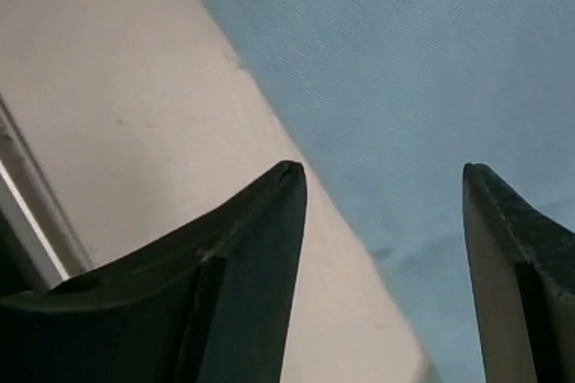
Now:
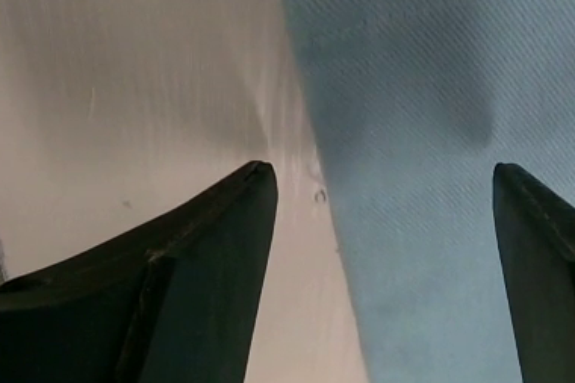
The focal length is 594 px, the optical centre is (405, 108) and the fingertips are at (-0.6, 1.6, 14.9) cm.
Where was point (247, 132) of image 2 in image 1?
[177, 39]
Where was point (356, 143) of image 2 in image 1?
[246, 20]
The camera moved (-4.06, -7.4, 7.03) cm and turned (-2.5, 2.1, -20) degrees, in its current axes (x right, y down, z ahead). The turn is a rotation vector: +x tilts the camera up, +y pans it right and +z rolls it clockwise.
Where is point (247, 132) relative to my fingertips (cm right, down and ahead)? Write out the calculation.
In image 1: (177, 39)
Lens distortion: small
Without the rotation = (177, 39) rotated by (2.5, -2.1, 20) degrees = (193, -68)
Parallax in y = -68 − 132 = -200 px
Pixels from centre = -68 − 108 = -176 px
Depth = (focal length × move down − pixels from centre × move ahead) ÷ parallax = (594 × (-7.4) − (-176) × 7.03) ÷ (-200) = (-4395.6 − (-1237.28)) ÷ (-200) = -3158.32 ÷ (-200) = 15.8 cm
Right of the camera = (x − centre x) × depth ÷ focal length = (247 − 405) × 15.8 ÷ 594 = -4.2 cm
Down from the camera = (y − centre y) × depth ÷ focal length = (132 − 108) × 15.8 ÷ 594 = 0.6 cm
From the fingertips = (right, down, depth) − fingertips = (-4.2, 0.6, 15.8) − (-0.6, 1.6, 14.9) = (-3.6, -1.0, 0.9) cm
If I closed now, would that point be between the fingertips? maybe
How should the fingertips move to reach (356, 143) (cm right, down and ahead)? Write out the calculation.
In image 1: (246, 20)
Lens distortion: small
Without the rotation = (246, 20) rotated by (2.5, -2.1, 20) degrees = (266, -61)
Parallax in y = -61 − 143 = -204 px
Pixels from centre = -61 − 108 = -169 px
Depth = (focal length × move down − pixels from centre × move ahead) ÷ parallax = (594 × (-7.4) − (-169) × 7.03) ÷ (-204) = (-4395.6 − (-1188.07)) ÷ (-204) = -3207.53 ÷ (-204) = 15.7 cm
Right of the camera = (x − centre x) × depth ÷ focal length = (356 − 405) × 15.7 ÷ 594 = -1.3 cm
Down from the camera = (y − centre y) × depth ÷ focal length = (143 − 108) × 15.7 ÷ 594 = 0.9 cm
From the fingertips = (right, down, depth) − fingertips = (-1.3, 0.9, 15.7) − (-0.6, 1.6, 14.9) = (-0.7, -0.7, 0.8) cm
If I closed now, would that point be between the fingertips? maybe
